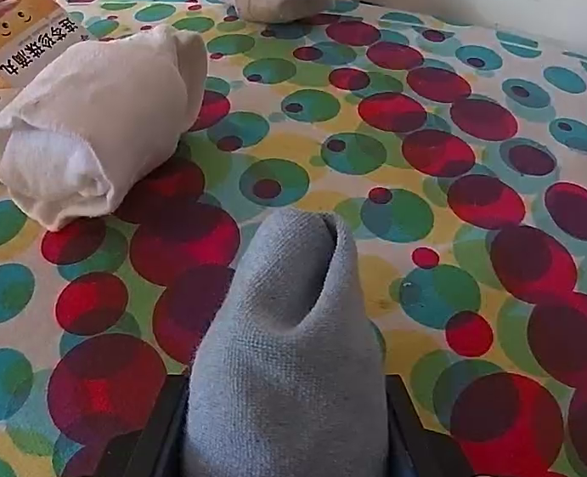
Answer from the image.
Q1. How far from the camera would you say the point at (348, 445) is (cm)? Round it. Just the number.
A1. 9

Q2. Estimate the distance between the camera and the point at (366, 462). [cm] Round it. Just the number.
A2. 9

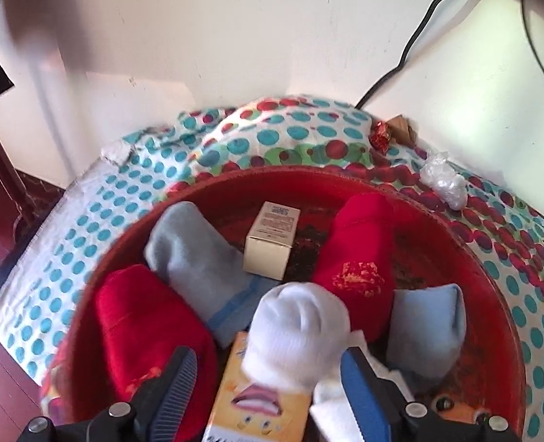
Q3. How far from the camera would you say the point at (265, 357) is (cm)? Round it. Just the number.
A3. 13

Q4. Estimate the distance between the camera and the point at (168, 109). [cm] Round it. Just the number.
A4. 54

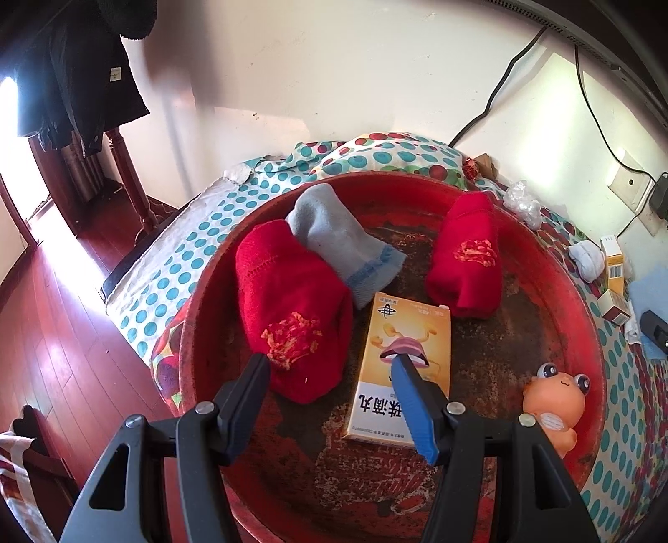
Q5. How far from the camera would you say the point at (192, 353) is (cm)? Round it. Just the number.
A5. 12

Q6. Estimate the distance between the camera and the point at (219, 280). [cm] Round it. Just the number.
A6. 15

